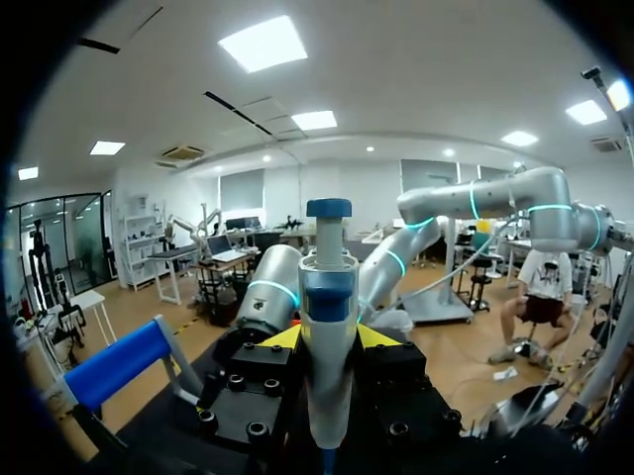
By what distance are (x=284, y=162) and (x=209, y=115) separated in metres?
3.003

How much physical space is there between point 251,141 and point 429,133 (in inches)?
129.39

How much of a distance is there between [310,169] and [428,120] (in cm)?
332.2

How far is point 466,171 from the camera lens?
4.605m

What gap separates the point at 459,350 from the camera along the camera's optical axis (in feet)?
4.768

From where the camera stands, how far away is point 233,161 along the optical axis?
13.948ft

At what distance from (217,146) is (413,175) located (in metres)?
4.622

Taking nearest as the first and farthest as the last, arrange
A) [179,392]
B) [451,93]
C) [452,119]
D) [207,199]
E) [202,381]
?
1. [179,392]
2. [202,381]
3. [451,93]
4. [452,119]
5. [207,199]

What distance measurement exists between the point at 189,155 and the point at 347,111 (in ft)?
10.511

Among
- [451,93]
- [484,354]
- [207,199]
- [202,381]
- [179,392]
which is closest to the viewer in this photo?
[179,392]

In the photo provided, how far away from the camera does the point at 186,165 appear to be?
12.874 feet

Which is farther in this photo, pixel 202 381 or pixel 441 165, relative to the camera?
pixel 441 165

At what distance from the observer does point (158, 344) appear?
27.6cm

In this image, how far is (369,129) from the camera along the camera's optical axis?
318.9 cm

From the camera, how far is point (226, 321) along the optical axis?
218.5 centimetres

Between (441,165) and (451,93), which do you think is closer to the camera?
(451,93)

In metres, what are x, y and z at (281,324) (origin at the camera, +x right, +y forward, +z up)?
(-0.075, 0.327, -0.126)

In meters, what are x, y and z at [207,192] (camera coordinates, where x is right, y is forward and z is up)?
(-3.631, 5.495, 1.677)

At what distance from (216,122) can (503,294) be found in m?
4.998

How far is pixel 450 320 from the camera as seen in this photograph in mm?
1994

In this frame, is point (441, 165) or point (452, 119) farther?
point (441, 165)

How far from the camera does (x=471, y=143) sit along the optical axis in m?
2.994

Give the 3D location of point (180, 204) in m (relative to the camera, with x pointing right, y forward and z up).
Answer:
(-3.866, 4.499, 1.146)
